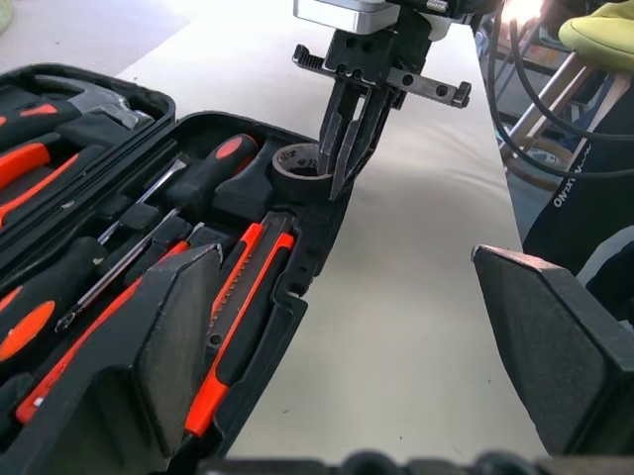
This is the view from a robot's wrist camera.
(1) Which is the closer of the two, pixel 72,115 or pixel 264,271?
(A) pixel 264,271 (B) pixel 72,115
Solution: (A) pixel 264,271
(2) I'd like to know the distance between the black tool case at 301,282 and pixel 53,316.
(A) 2.0 cm (B) 11.5 cm (C) 3.6 cm (D) 6.4 cm
Solution: (B) 11.5 cm
(3) I want to know how far pixel 18,230 is from the camera.
(A) 12.1 cm (B) 30.9 cm (C) 7.5 cm (D) 19.3 cm
Solution: (D) 19.3 cm
(4) What depth does the camera see pixel 53,316 at?
(A) 17.5 cm (B) 39.6 cm (C) 26.3 cm (D) 11.6 cm
Solution: (A) 17.5 cm
